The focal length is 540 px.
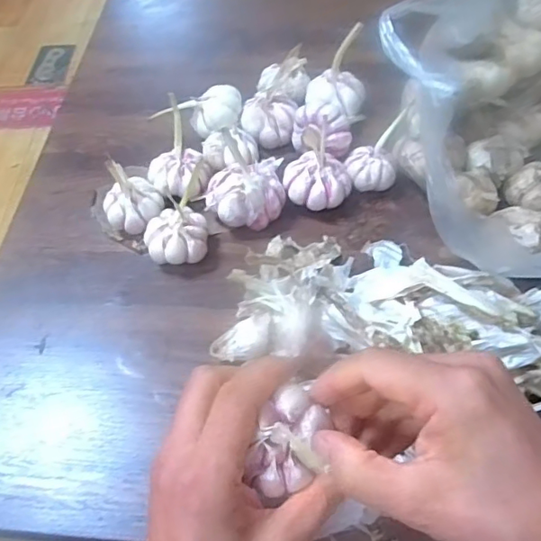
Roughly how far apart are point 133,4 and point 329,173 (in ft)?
1.467

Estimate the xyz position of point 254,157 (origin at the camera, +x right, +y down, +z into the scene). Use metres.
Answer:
(-0.015, -0.102, 0.489)

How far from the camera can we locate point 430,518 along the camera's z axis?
220 mm

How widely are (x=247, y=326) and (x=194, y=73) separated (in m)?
0.337

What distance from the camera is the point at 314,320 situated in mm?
358

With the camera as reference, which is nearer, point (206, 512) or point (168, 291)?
point (206, 512)

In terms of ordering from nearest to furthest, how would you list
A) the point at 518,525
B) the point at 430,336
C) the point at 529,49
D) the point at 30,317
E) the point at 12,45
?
the point at 518,525, the point at 430,336, the point at 30,317, the point at 529,49, the point at 12,45

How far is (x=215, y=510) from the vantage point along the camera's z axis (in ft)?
0.747

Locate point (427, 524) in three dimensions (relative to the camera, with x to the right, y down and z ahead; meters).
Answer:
(0.062, 0.101, 0.220)

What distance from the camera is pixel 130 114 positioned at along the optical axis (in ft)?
1.865

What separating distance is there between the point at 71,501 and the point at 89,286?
0.167 meters

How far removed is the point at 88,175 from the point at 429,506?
1.387ft

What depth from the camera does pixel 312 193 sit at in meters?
0.463

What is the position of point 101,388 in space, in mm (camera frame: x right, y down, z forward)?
(-123, 85, 386)

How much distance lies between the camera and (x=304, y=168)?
46.3cm

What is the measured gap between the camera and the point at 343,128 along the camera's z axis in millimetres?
486

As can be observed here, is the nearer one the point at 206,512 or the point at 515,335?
the point at 206,512

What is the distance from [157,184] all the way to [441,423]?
1.080ft

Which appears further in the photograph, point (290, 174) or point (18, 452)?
point (290, 174)

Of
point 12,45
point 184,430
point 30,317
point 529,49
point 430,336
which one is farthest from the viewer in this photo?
point 12,45

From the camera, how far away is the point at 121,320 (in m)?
0.419

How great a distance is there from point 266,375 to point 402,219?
26.8cm

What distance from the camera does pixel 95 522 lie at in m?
0.335
